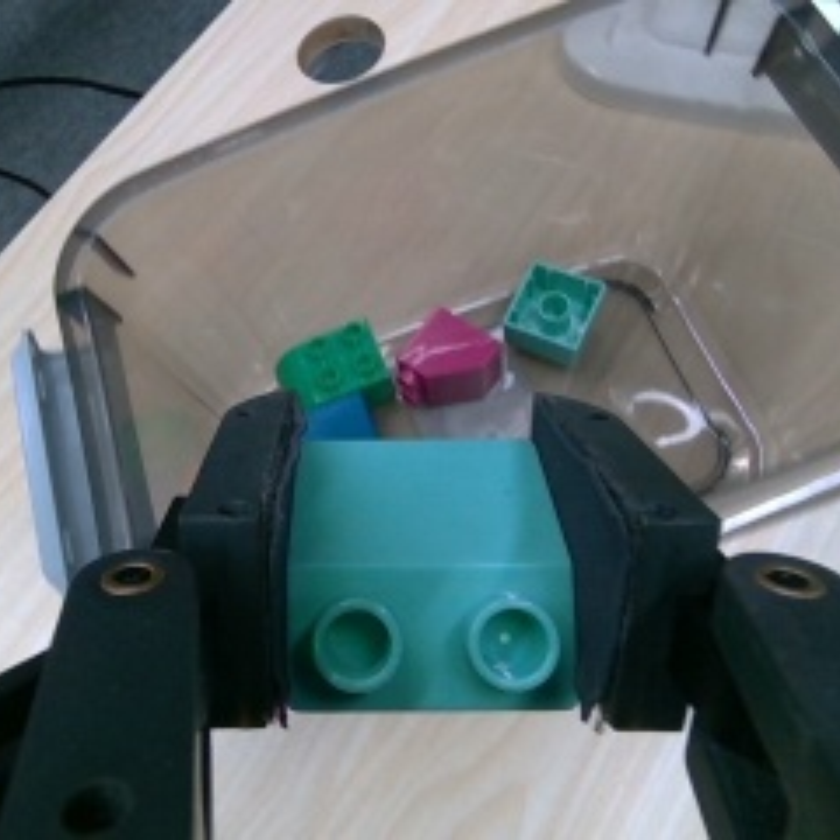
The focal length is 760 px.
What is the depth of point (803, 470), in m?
0.17
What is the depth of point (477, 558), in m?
0.09
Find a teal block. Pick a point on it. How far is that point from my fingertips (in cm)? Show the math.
Where the fingertips would meet: at (417, 470), depth ≈ 11.4 cm
Teal block: at (330, 369), depth ≈ 31.7 cm
Ahead = object depth - fingertip depth = 31.7 - 11.4 = 20.3 cm
Right of the fingertips ≈ -1.9 cm
Down from the fingertips ≈ -2.9 cm
Straight-line distance = √(ahead² + right² + down²) = √(20.3² + (-1.9)² + (-2.9)²) = 20.6 cm
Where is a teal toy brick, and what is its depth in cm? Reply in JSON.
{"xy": [428, 558], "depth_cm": 8.8}
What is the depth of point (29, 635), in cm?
33.0
